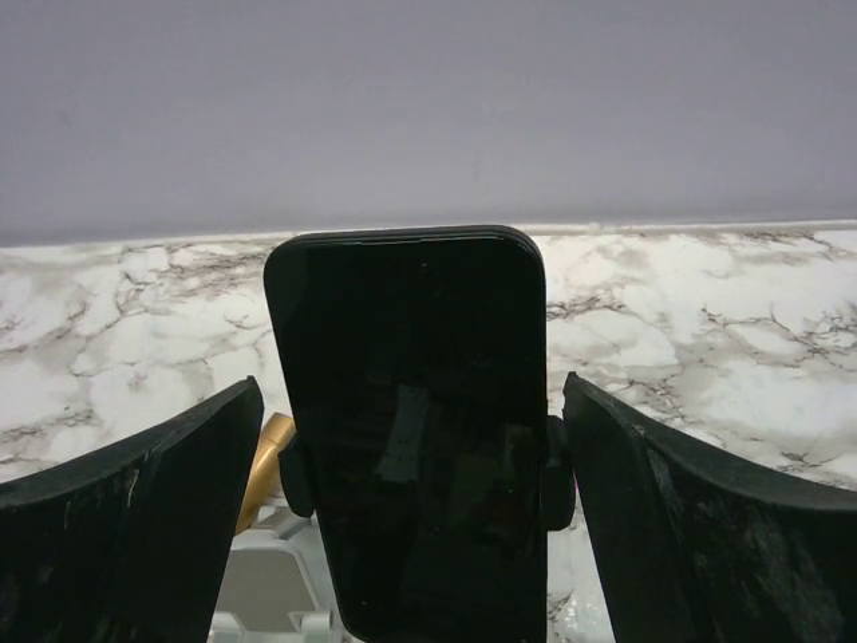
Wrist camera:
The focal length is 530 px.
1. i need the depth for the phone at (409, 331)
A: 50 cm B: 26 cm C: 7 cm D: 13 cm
D: 13 cm
